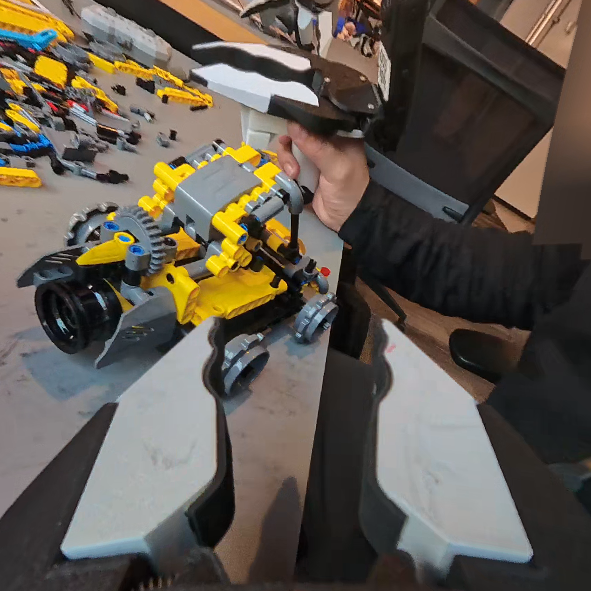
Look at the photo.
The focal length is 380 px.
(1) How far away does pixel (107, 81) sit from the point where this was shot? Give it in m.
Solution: In camera coordinates, pixel (107, 81) has a depth of 0.471 metres.
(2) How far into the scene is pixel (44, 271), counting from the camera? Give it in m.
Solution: Looking through the camera, pixel (44, 271) is about 0.170 metres away.
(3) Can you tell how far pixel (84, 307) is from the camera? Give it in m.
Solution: In camera coordinates, pixel (84, 307) has a depth of 0.153 metres.
